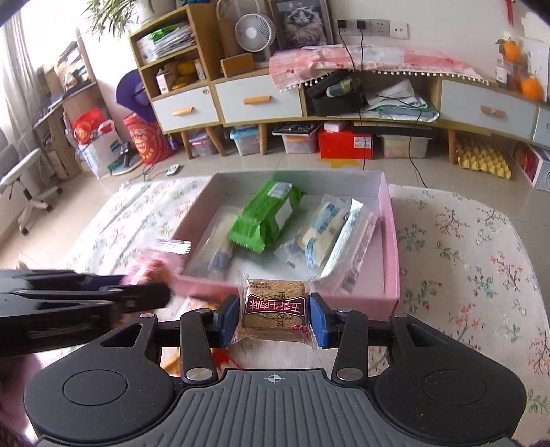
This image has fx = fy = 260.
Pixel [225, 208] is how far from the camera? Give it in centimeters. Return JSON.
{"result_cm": 38.6}
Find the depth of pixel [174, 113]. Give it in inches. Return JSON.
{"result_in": 43.2}
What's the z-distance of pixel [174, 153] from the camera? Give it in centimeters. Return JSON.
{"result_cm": 144.5}
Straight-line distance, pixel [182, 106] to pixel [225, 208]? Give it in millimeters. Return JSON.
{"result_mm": 974}
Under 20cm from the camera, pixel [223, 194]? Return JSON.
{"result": false}
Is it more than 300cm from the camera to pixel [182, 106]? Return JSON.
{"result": false}
